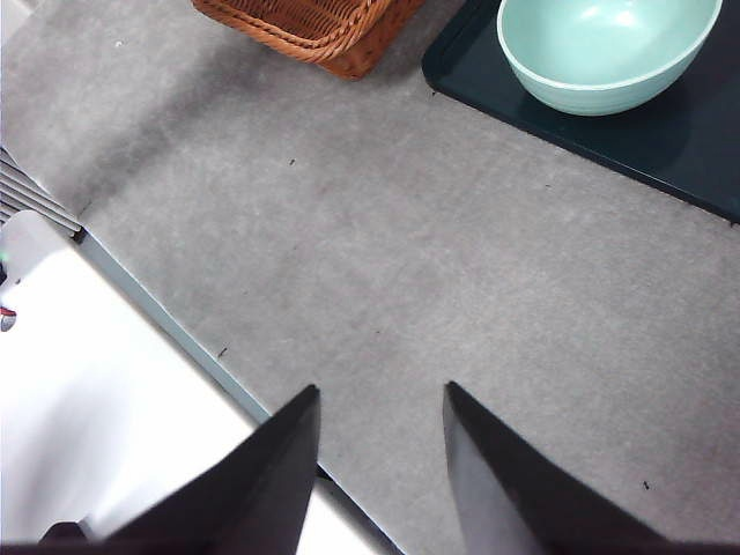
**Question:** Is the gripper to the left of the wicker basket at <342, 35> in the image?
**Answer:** no

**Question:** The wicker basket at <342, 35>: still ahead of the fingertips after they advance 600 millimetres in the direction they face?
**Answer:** no

